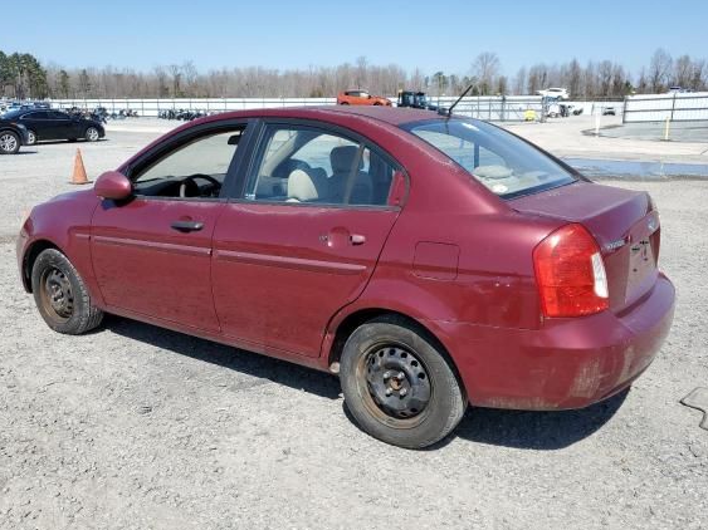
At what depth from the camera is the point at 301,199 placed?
359 centimetres

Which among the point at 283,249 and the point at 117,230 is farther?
the point at 117,230

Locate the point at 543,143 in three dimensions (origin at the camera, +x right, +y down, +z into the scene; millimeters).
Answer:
(7270, -4644, 25831)

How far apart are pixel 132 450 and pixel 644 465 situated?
2.45m

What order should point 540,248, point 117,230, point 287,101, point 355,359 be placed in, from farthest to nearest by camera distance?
point 287,101 → point 117,230 → point 355,359 → point 540,248

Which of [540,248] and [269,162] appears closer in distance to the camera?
[540,248]

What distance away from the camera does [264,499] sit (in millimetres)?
2910

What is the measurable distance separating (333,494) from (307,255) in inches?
44.9

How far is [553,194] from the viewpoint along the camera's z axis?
337 centimetres

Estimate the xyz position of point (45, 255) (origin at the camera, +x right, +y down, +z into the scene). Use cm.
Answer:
(-222, -7, 487)

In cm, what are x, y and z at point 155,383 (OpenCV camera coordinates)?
(-121, 72, 409)

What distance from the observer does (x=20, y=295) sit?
5977 mm

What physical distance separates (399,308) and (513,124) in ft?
142

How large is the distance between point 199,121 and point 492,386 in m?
2.34

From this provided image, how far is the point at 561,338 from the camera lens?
2.78 m

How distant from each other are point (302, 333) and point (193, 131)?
1.48 m

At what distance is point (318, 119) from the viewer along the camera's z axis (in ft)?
11.8

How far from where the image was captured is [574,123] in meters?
46.5

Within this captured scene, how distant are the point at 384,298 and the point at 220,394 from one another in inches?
53.8

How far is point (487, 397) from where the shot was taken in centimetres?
300

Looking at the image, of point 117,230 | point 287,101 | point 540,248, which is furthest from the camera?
point 287,101

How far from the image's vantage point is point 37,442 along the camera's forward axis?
3387 mm

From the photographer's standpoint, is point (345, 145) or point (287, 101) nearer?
point (345, 145)
